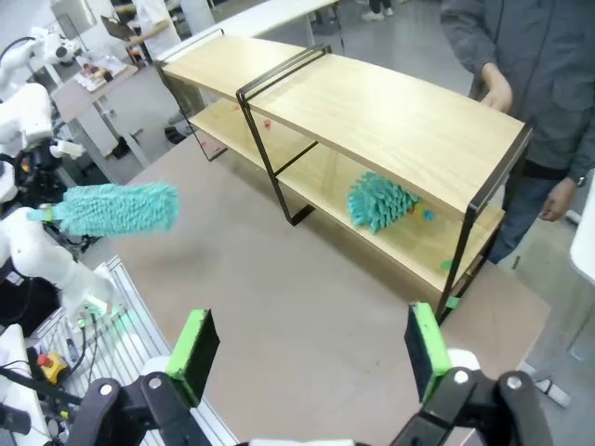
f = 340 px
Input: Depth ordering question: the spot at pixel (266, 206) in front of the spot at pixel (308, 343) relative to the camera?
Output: nope
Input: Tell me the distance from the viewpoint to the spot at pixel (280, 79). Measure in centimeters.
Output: 55.3 centimetres or so.
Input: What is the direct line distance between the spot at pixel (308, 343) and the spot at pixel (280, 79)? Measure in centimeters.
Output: I get 48.9 centimetres.
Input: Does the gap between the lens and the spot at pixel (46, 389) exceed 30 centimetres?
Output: yep
